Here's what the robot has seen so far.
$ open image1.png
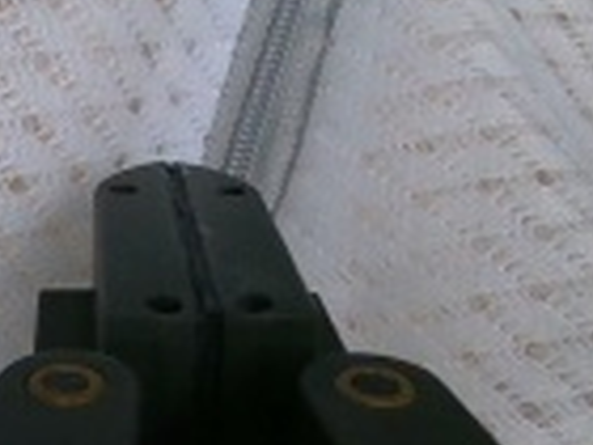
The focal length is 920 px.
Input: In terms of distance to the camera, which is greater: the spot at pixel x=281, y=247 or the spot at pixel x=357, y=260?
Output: the spot at pixel x=357, y=260
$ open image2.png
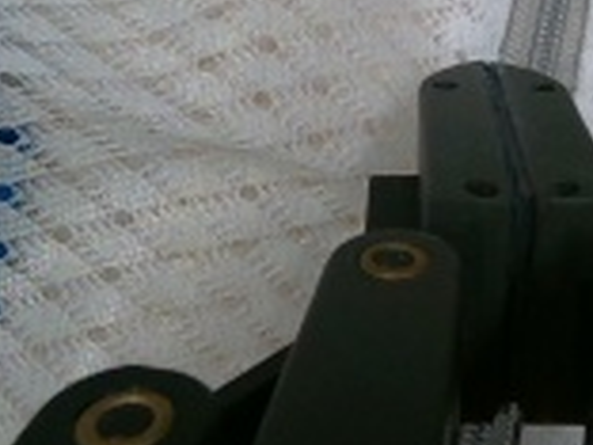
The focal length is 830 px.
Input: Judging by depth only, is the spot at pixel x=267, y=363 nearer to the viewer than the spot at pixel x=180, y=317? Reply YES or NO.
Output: YES
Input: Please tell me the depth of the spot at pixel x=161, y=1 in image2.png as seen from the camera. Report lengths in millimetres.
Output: 121 mm
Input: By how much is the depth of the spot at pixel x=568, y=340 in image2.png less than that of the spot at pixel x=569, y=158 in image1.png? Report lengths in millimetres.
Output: 56 mm
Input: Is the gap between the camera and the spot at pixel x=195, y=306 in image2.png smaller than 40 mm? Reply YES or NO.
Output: NO
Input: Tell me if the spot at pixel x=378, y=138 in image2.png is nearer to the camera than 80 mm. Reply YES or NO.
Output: NO
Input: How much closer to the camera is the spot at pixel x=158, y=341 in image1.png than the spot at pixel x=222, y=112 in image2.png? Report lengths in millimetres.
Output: 46 mm
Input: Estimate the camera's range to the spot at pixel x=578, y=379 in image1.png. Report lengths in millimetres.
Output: 121 mm
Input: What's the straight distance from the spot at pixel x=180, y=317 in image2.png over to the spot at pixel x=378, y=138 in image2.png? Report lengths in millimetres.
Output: 33 mm
